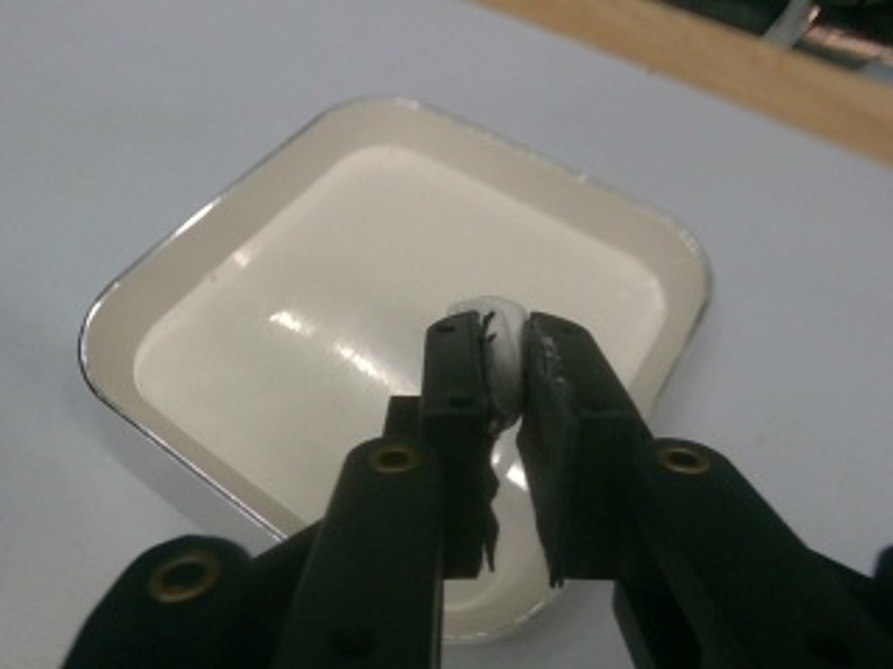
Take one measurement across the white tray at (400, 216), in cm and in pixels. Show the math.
Real span ~ 17.7 cm
Edge pixels: (98, 394), (647, 206)
Apparent span = sqrt((647 - 98)**2 + (394 - 206)**2) = 580 px
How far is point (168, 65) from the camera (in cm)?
26.8
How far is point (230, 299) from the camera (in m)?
0.198
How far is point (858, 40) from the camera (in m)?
1.420
